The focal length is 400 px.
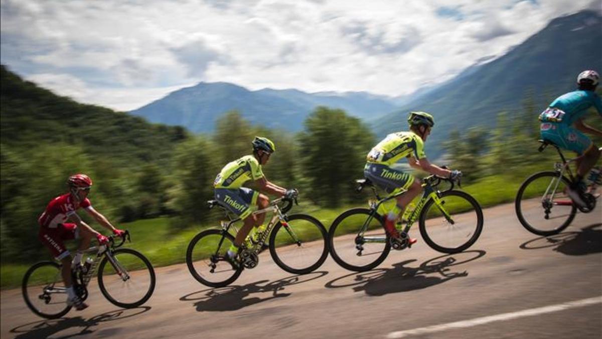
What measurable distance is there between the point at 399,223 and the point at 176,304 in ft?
12.9

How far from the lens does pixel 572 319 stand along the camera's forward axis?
13.3 ft

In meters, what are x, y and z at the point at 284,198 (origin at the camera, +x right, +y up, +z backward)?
(-0.29, -0.49, -6.80)

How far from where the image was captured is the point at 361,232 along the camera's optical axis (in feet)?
21.4

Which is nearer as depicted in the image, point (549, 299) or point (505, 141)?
point (549, 299)

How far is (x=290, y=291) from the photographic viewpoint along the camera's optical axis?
245 inches

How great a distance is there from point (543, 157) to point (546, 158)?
280 mm

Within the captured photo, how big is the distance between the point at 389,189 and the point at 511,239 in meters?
2.15

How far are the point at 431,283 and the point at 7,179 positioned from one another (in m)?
40.3

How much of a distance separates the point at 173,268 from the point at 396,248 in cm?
493

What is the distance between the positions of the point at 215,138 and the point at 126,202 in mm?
33733

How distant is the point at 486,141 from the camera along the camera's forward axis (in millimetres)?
20203

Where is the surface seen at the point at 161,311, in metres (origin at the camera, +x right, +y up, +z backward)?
(-2.25, -2.28, -6.38)

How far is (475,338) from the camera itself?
4.00 m

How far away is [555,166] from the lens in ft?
21.2

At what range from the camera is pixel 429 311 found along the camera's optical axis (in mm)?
4723

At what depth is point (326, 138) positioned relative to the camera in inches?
1747

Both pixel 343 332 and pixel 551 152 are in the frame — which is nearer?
pixel 343 332

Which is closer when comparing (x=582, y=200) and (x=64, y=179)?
(x=582, y=200)

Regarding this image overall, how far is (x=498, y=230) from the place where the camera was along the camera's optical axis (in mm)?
7070

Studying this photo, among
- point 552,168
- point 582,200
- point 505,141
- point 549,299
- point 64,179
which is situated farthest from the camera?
point 64,179

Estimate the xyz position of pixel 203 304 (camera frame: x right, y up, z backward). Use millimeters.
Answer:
(-1576, -2172, -6406)

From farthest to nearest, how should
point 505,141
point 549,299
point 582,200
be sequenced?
point 505,141 → point 582,200 → point 549,299
